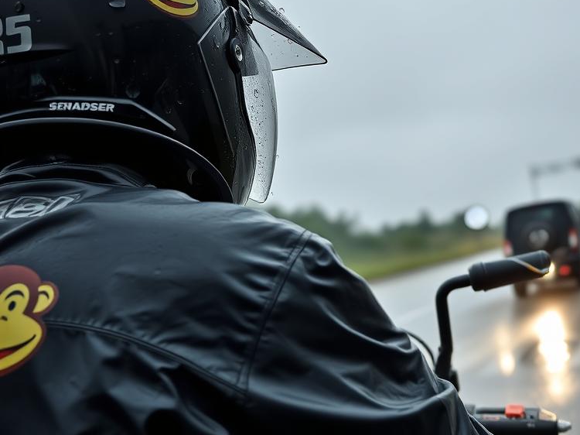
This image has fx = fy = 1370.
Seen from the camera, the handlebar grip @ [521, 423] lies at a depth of 1.66 meters.
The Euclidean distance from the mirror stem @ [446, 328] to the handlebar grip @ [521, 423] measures 0.16 meters.
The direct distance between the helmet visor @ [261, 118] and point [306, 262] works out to 0.48 meters.
